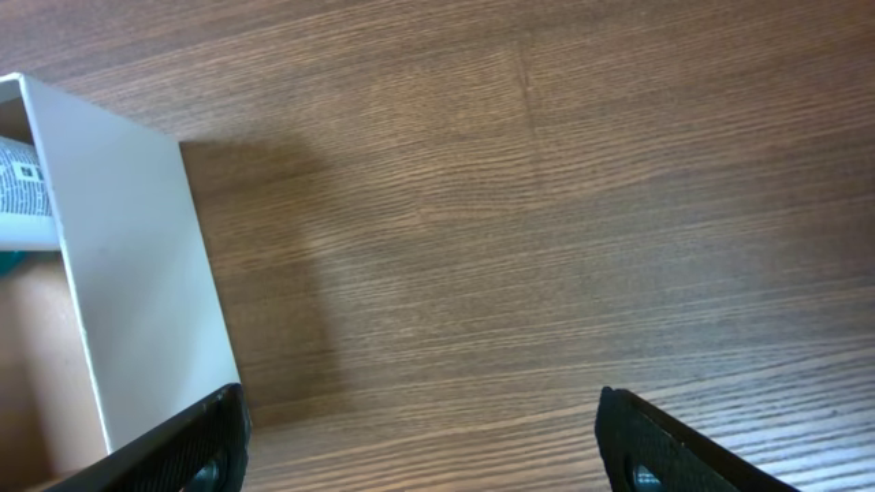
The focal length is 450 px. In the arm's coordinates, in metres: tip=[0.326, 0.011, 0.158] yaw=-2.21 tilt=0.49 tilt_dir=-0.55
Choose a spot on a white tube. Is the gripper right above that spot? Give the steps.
White tube: pixel (29, 234)
Going straight down, the gripper lands at: (448, 321)
Gap right in the picture ≈ -0.190 m
Gap up in the picture ≈ 0.046 m
Picture right, in the arm's axes = (cos(yaw), sin(yaw)) = (cos(-2.21), sin(-2.21)) = (-0.597, -0.803)
Picture up, in the arm's axes = (-sin(yaw), cos(yaw)) = (0.803, -0.597)
Move = gap right × picture right + gap up × picture up = -0.190 × (-0.597, -0.803) + 0.046 × (0.803, -0.597) = (0.150, 0.125) m
New position = tip + move = (0.326, 0.011) + (0.150, 0.125) = (0.476, 0.136) m
Distance to move = √(0.150² + 0.125²) = 0.195 m
Lined up (within 0.02 m)? 0.195 ≥ 0.02, so no
